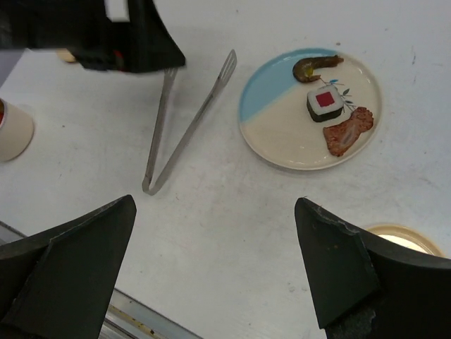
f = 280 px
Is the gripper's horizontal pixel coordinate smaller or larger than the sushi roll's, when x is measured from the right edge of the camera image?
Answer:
larger
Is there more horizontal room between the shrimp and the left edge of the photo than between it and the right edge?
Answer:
yes
